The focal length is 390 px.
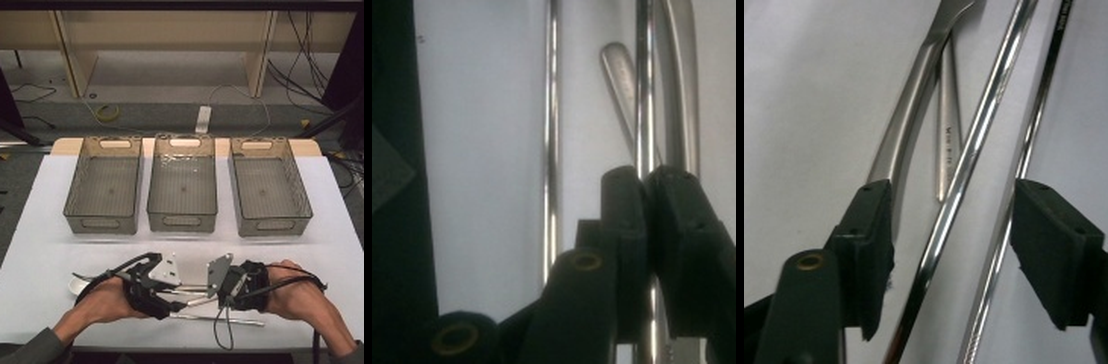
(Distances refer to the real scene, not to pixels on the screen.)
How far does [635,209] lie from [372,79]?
0.659 feet

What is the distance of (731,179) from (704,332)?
0.123 meters

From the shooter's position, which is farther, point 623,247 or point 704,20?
point 704,20

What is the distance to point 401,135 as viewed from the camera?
22.0 cm

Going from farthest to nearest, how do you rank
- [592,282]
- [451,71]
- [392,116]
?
[392,116], [451,71], [592,282]

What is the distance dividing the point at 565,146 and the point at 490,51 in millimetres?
52

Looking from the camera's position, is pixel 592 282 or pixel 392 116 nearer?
pixel 592 282

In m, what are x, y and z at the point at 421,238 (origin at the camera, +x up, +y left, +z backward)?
(-0.030, 0.068, -0.218)

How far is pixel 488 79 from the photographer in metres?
0.171

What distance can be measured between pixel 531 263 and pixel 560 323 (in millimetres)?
120

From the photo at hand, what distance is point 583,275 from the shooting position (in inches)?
2.63

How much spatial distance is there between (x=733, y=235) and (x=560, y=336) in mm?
153

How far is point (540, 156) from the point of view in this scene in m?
0.174

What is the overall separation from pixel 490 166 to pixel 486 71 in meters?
0.041

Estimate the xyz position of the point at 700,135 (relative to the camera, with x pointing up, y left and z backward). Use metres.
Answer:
(0.022, -0.070, -0.178)

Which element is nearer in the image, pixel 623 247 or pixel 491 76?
pixel 623 247

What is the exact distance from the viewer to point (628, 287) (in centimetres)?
7.5

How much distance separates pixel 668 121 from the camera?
0.577ft

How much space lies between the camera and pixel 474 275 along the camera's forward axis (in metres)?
0.174

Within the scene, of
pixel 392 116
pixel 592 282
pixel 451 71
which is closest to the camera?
pixel 592 282

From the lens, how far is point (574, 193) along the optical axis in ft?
0.576

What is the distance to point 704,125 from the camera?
178 millimetres

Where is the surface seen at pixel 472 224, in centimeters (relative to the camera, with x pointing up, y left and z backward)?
(-1.8, 3.4, -17.3)
